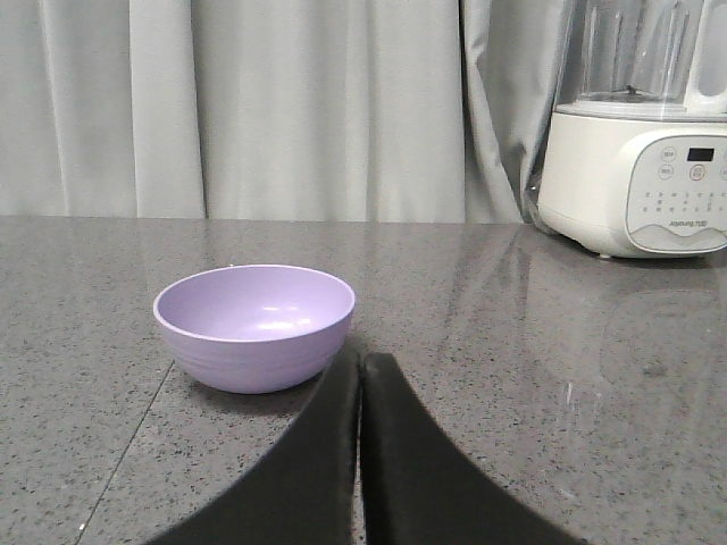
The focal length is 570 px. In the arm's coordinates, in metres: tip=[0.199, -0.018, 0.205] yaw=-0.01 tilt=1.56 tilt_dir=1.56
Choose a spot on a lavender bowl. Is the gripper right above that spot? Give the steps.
Lavender bowl: at (248, 328)
Going straight down, the gripper lands: below the picture
Error right in the picture ≈ -0.072 m
Error up in the picture ≈ 0.284 m
Picture right, in the arm's axes = (cos(yaw), sin(yaw)) = (cos(-0.01), sin(-0.01)) = (1.000, -0.010)
Picture up, in the arm's axes = (-sin(yaw), cos(yaw)) = (0.010, 1.000)
Move = error right * picture right + error up * picture up = -0.072 * (1.000, -0.010) + 0.284 * (0.010, 1.000) = (-0.069, 0.285) m
New position = tip + move = (0.199, -0.018) + (-0.069, 0.285) = (0.130, 0.267) m
Distance to move = sqrt((-0.069)^2 + 0.285^2) = 0.293 m
Lined up (within 0.02 m)? 0.293 >= 0.02, so no
